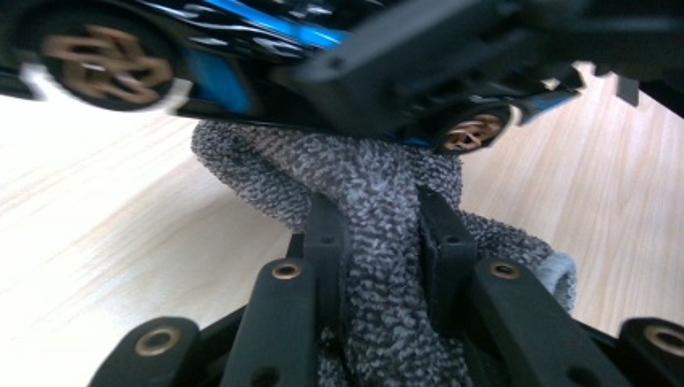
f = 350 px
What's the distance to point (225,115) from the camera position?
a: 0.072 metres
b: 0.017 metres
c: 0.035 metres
a: 0.072 metres
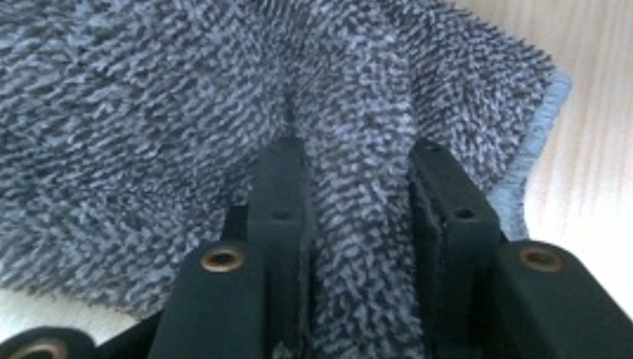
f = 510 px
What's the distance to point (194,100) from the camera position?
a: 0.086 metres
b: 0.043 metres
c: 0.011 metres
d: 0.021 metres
a: 0.086 metres
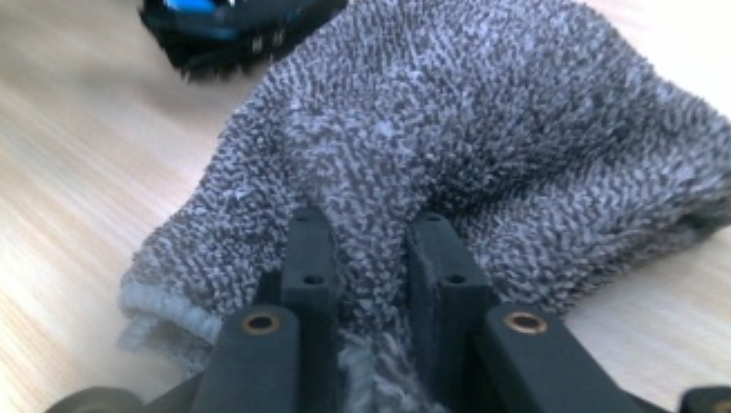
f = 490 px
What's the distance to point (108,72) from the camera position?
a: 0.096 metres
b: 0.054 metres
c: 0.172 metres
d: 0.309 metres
c: 0.172 metres
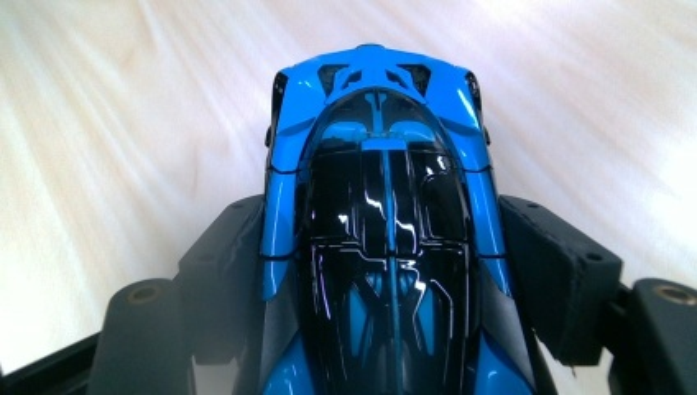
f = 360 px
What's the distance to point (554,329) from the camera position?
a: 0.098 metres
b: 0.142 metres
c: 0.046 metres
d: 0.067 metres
d: 0.067 metres
